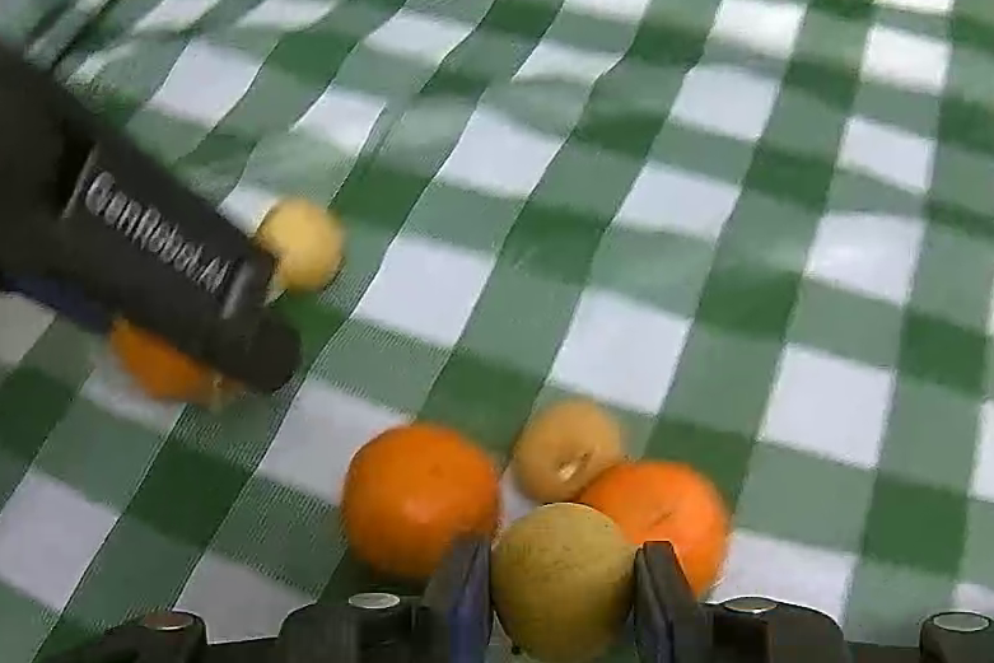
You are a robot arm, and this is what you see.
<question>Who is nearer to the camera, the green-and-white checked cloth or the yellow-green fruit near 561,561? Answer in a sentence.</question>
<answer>Of the green-and-white checked cloth and the yellow-green fruit near 561,561, the shallower in depth is the yellow-green fruit.</answer>
